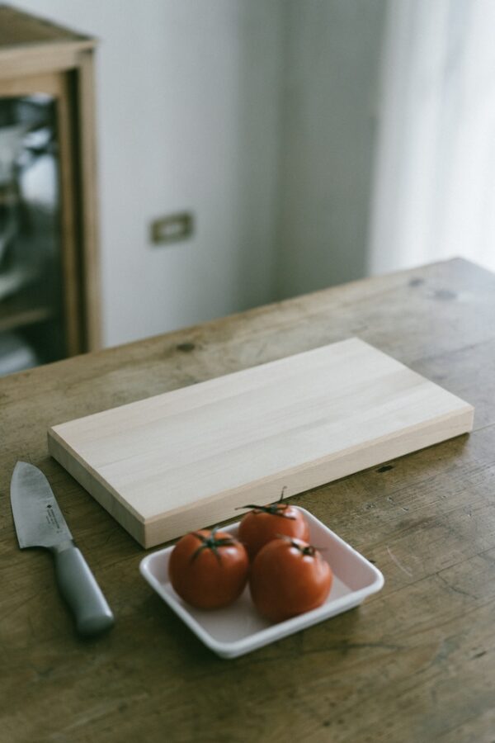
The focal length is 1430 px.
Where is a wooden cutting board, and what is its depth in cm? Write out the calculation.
Pixel: (252, 437)
Edges: (71, 474), (464, 401)
Apparent size = √((464 − 71)² + (474 − 401)²) = 400 px
Physical size ≈ 38.5 cm
Depth = focal length × physical size ÷ apparent size = 1430 × 38.5 ÷ 400 = 137.6 cm
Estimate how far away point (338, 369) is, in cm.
150.0
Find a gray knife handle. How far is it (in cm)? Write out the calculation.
Pixel: (82, 592)
Edges: (63, 549), (100, 631)
Apparent size = √((100 − 63)² + (631 − 549)²) = 90 px
Physical size ≈ 7.4 cm
Depth = focal length × physical size ÷ apparent size = 1430 × 7.4 ÷ 90 = 117.6 cm
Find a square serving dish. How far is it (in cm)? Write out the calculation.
Pixel: (243, 614)
Edges: (176, 612), (382, 576)
Apparent size = √((382 − 176)² + (612 − 576)²) = 209 px
Physical size ≈ 17.2 cm
Depth = focal length × physical size ÷ apparent size = 1430 × 17.2 ÷ 209 = 117.7 cm
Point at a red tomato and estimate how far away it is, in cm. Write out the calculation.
Pixel: (289, 579)
Edges: (255, 605), (320, 554)
Apparent size = √((320 − 255)² + (605 − 554)²) = 83 px
Physical size ≈ 6.6 cm
Depth = focal length × physical size ÷ apparent size = 1430 × 6.6 ÷ 83 = 113.7 cm
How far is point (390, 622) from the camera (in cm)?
118.0
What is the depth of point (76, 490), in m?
1.338
